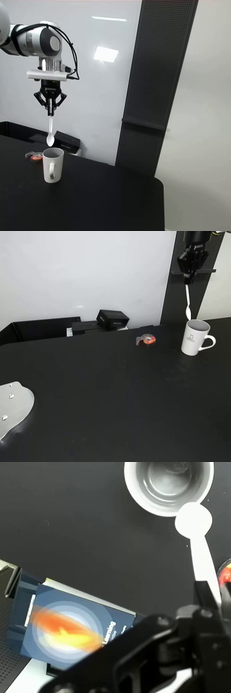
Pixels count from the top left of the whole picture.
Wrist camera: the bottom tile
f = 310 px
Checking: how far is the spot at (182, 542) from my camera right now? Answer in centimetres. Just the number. 43.2
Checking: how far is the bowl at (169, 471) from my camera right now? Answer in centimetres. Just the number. 39.8
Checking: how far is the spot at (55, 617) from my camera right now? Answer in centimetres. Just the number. 76.9
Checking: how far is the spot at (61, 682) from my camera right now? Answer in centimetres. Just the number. 9.3
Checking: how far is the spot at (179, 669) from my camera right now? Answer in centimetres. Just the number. 12.3
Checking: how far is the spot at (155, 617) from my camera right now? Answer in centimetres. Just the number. 12.2
